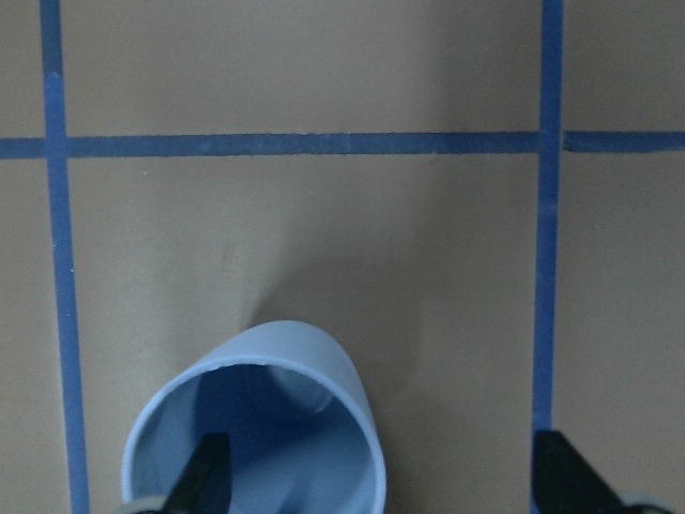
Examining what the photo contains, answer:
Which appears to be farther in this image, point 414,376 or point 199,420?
point 414,376

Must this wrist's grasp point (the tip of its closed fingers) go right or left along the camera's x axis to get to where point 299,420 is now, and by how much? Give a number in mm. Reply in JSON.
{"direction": "left", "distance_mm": 36}

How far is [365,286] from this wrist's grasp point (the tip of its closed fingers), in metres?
0.094

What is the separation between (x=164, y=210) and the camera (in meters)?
0.241

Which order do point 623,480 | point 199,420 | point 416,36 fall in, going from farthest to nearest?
point 623,480, point 416,36, point 199,420

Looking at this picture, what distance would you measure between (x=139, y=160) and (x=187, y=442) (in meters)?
0.134

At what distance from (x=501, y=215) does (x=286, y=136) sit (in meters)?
0.110

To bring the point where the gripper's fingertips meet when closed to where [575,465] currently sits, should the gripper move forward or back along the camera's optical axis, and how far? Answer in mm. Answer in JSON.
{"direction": "back", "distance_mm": 38}

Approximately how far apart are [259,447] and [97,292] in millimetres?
110

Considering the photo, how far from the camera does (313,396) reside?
246mm

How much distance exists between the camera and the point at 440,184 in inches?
9.39

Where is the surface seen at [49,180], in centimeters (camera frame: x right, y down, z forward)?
(-14.5, -3.7, 24.0)

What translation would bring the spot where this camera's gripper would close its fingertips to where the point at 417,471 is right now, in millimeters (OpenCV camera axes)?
(24, 51, 92)

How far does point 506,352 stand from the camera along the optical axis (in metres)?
0.246

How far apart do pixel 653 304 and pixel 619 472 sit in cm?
8.8

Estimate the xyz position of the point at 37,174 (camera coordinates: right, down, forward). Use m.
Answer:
(-0.150, -0.040, 0.240)

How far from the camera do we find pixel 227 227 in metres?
0.241

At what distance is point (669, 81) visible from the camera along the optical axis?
0.763 ft

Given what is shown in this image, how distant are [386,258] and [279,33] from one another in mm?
118

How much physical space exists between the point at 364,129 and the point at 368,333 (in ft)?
0.327

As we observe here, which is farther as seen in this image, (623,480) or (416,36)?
(623,480)

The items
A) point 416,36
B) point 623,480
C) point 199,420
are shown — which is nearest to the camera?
point 199,420

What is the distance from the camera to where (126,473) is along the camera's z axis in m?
0.154

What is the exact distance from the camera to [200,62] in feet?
0.767

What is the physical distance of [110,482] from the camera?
25.5cm

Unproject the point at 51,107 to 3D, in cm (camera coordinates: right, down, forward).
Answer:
(-14.2, -7.1, 23.7)
